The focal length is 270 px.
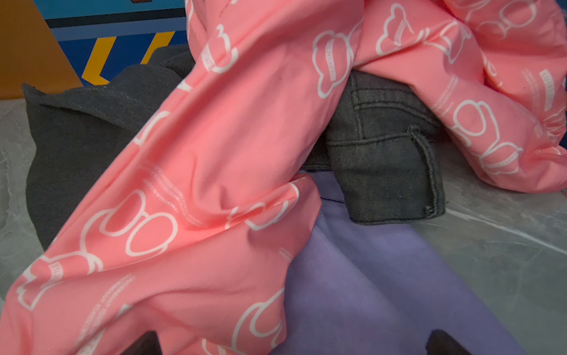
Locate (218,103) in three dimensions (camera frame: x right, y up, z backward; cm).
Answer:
(-2.9, 3.1, -12.5)

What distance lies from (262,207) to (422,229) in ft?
0.462

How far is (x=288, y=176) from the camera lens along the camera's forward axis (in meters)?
0.137

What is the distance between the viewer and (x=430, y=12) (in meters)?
0.168

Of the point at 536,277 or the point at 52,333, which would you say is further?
the point at 536,277

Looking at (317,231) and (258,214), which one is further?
(317,231)

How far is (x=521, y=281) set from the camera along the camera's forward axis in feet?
0.558

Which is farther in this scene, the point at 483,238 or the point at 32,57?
the point at 32,57

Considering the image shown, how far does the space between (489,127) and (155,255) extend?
20.4 centimetres

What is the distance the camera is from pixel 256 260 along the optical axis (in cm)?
11.8

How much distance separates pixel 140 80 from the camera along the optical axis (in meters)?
0.183

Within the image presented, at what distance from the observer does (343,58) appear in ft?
0.486

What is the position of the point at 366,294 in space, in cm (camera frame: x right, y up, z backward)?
(4.3, -5.7, -13.5)

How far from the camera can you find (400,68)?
159 millimetres

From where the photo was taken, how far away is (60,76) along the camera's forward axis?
432mm

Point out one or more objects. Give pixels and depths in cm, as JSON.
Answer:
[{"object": "dark grey trousers", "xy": [384, 153], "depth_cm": 15.7}, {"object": "lavender cloth", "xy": [375, 306], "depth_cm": 13.1}, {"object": "pink jacket", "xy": [235, 174], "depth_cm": 12.9}]

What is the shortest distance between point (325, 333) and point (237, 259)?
0.194ft

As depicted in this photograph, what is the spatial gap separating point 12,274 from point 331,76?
10.41 inches
